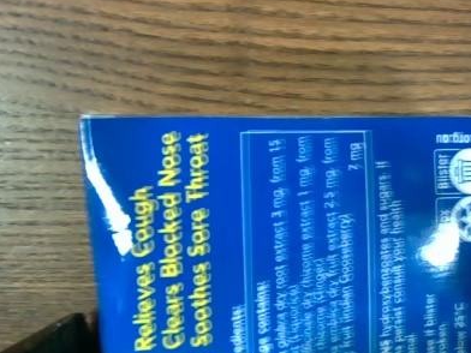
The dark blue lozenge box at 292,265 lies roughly 1.0 in from the fingertips.
